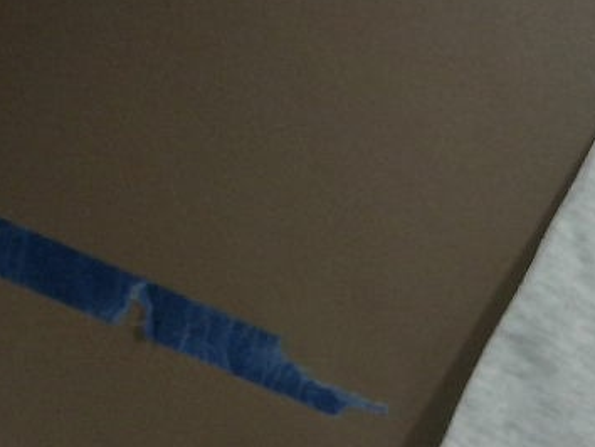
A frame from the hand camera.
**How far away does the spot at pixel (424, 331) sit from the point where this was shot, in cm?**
Somewhere near 15.7 centimetres.

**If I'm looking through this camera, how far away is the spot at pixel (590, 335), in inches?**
6.2 inches.

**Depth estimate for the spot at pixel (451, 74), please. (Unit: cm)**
15.4 centimetres.

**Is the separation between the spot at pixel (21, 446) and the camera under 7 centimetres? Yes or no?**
no

